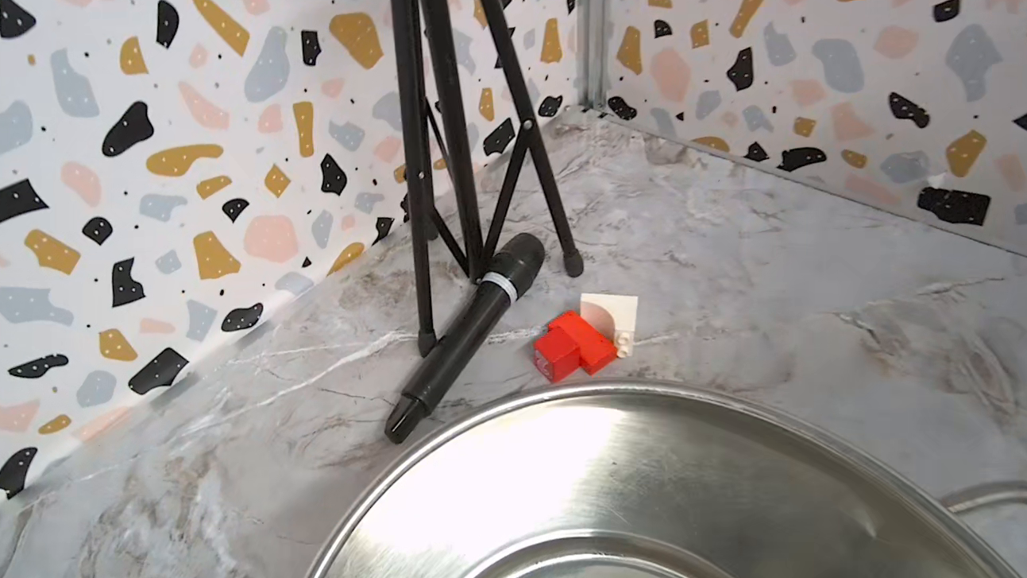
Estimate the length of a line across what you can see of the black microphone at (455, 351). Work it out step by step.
Real size ~ 22.8 cm
Edges: (394, 441), (535, 236)
Size in the image = sqrt((535 - 394)**2 + (441 - 236)**2) = 249 px
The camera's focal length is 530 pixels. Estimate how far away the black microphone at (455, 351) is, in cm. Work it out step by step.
Distance from the camera = focal length * real size / size in the image = 530 * 22.8 / 249 = 48.5 cm
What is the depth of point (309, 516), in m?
0.43
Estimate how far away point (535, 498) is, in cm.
28.6
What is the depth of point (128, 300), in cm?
50.4
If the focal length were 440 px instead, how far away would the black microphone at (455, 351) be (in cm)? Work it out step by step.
Distance from the camera = focal length * real size / size in the image = 440 * 22.8 / 249 = 40.3 cm
